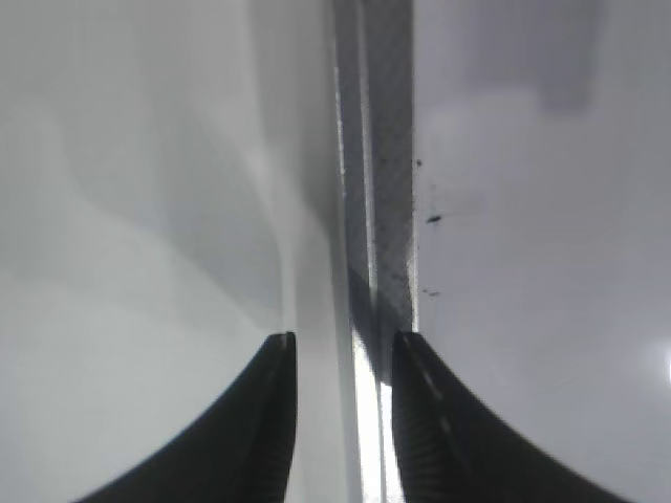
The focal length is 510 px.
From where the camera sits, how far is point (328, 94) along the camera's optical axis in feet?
0.410

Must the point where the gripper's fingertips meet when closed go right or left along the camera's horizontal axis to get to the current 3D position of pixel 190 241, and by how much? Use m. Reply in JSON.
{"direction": "left", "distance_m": 0.041}

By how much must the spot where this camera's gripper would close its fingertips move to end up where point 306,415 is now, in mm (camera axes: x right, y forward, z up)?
(-12, 38, -20)

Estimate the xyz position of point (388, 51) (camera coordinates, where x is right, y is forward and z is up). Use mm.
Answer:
(12, 117, 41)

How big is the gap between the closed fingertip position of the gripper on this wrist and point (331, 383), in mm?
35

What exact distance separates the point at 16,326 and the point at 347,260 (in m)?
0.092

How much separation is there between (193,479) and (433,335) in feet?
0.317

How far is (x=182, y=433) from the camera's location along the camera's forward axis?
7.8 cm

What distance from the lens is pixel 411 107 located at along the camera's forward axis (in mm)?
122

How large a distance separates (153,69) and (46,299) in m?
0.068

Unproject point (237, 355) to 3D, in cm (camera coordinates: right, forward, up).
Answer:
(-2.9, 15.0, -3.5)

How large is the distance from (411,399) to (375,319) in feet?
0.131

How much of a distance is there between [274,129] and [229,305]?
5.1cm

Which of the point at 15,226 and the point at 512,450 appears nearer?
the point at 512,450

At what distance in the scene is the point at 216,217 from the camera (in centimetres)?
13.5

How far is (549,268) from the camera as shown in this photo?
14.6cm

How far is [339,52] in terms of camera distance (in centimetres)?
11.8

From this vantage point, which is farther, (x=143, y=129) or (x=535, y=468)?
(x=143, y=129)

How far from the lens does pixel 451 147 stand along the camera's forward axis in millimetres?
131

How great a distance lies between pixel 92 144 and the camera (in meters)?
0.127

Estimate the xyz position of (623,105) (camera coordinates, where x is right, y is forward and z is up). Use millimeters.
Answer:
(72, 131, 33)

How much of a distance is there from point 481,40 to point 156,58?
0.077 m

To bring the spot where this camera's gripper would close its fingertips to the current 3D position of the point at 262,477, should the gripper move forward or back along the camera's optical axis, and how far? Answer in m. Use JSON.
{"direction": "back", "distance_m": 0.045}

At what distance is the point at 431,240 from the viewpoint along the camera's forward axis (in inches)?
5.48
